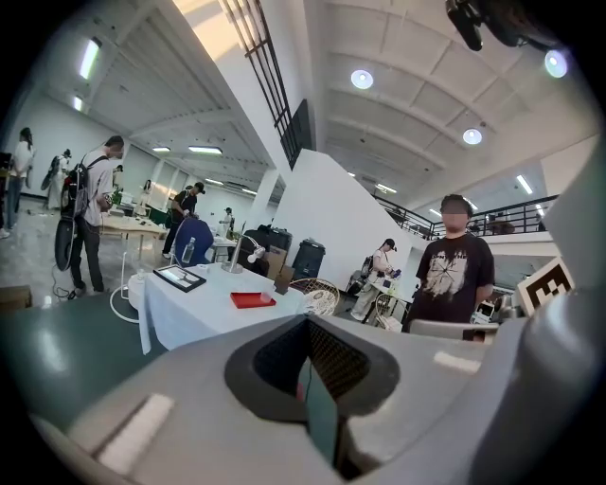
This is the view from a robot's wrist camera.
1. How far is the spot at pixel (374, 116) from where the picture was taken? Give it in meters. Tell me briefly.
Around 3.40 meters.
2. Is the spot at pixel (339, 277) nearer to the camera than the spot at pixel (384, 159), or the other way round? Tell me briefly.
The spot at pixel (339, 277), I think.
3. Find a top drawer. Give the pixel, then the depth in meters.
I can't find the top drawer in this picture.
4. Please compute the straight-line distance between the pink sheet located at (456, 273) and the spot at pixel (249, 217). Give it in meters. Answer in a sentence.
I can't answer that: there isn't a pink sheet in the photo.
